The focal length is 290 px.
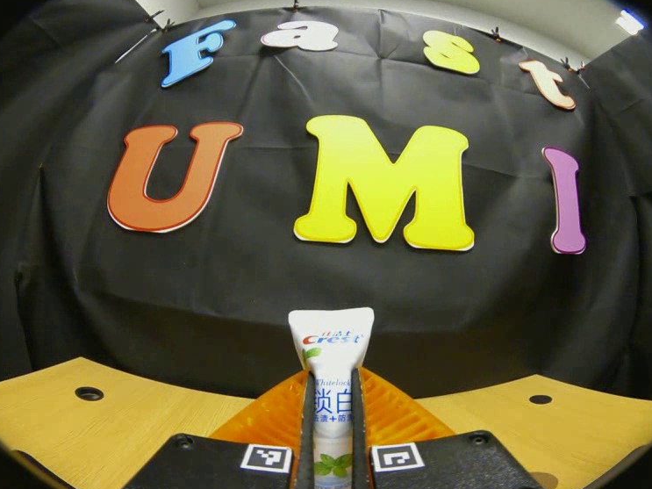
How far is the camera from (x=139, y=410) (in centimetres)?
26.5

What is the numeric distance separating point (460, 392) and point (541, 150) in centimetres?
69.4

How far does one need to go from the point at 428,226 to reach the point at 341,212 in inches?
6.53

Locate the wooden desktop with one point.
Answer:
(129, 428)

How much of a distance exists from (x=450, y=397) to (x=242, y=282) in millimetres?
464

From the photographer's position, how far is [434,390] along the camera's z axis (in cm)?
46.7

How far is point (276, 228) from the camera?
49.6 cm

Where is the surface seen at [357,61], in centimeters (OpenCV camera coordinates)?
(7.6, -53.4, 57.2)

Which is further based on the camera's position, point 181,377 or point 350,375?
point 181,377

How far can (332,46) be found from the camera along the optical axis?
0.58 m

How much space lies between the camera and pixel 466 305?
48.3 centimetres

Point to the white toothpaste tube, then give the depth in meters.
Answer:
(332, 348), 0.135 meters

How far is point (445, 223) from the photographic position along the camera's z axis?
1.648 ft

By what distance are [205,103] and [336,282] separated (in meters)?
0.55

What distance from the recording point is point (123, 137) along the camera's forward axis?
1.654 ft

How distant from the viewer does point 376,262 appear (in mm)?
490

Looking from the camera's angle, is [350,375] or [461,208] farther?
[461,208]

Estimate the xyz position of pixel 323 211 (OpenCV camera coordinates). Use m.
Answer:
(-0.005, -0.068, 0.502)
